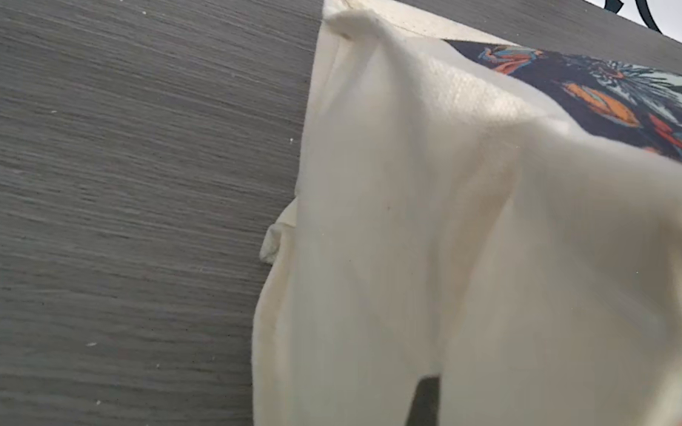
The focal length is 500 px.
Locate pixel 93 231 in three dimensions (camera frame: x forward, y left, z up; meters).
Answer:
(0.259, 0.109, -0.005)

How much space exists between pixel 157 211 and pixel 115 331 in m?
0.055

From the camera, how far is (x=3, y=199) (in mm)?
257

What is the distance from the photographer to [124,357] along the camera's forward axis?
24.0cm

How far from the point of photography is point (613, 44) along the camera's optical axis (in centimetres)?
48.6

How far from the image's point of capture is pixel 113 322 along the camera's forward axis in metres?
0.245

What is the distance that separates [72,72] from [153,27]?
0.053 meters

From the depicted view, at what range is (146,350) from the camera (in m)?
0.243

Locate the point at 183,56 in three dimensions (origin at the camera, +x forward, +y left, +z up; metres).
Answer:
(0.318, 0.093, 0.092)

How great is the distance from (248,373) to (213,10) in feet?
0.724

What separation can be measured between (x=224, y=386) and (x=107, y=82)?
0.167 m

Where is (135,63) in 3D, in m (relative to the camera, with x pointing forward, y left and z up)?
(0.306, 0.115, 0.083)

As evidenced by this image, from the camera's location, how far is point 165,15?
330mm

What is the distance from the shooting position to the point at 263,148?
303mm

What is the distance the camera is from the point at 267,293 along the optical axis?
0.253 metres

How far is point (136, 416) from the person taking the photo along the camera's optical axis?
232 mm

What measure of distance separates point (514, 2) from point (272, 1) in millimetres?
248

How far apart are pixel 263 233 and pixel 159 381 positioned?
0.248 feet
